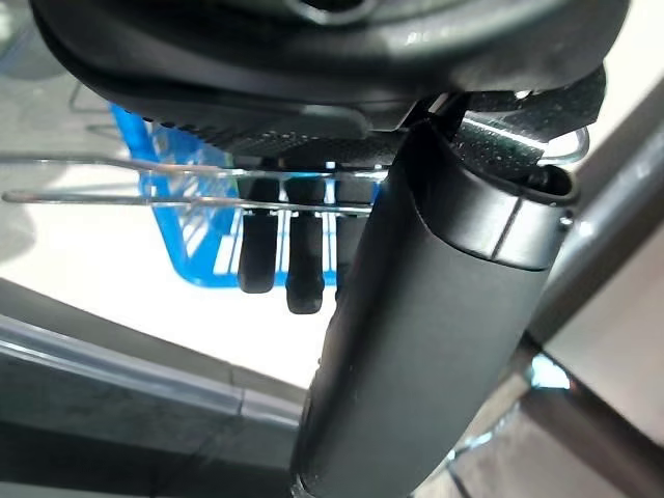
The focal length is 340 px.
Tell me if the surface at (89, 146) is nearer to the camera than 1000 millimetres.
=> Yep.
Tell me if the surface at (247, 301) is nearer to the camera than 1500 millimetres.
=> Yep.
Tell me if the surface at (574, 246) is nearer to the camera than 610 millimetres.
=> Nope.
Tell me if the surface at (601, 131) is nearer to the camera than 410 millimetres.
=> Nope.
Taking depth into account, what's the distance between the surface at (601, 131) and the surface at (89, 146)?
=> Approx. 111.7 centimetres.
